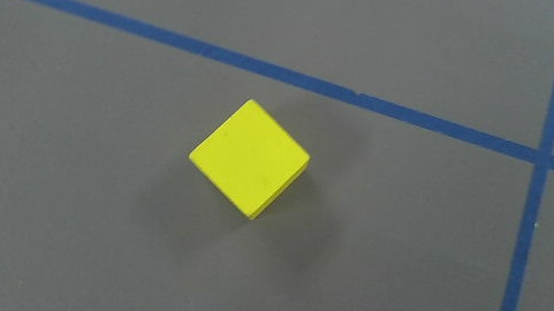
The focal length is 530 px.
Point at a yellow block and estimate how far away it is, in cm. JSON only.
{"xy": [250, 158], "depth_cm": 30.3}
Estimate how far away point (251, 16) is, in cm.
36.8
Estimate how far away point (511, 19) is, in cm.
37.6
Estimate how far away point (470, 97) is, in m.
0.366
